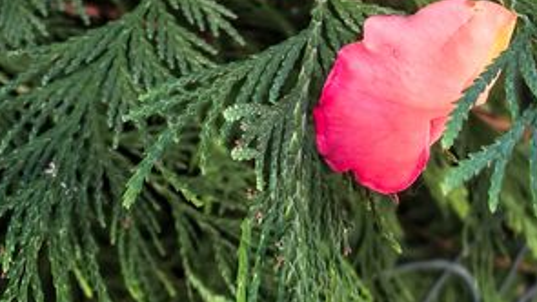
Q1. Find the real distance, not the image one, between the pink rose petal located at (405,88) and point (474,28).
1: 10 mm
2: 21 mm
A1. 2

Q2. What is the distance between the camera and point (395,130)?
1: 197 mm
2: 306 mm
A2. 2

Q3. From the camera, how far is the pink rose petal located at (405,88)?
1: 189 mm
2: 304 mm
3: 118 mm
4: 73 mm
A3. 2

Q4. Could you estimate how far point (474,28) is from the camera?
1: 310 mm
2: 1229 mm
3: 617 mm
A4. 1

Q5. Guess how far point (275,66) is from the lens.
1: 575 mm
2: 1047 mm
3: 316 mm
A5. 3

Q6. Please tell me the depth of point (341,88) as seen from the camera.
1: 302 mm
2: 167 mm
3: 51 mm
4: 93 mm
A6. 1

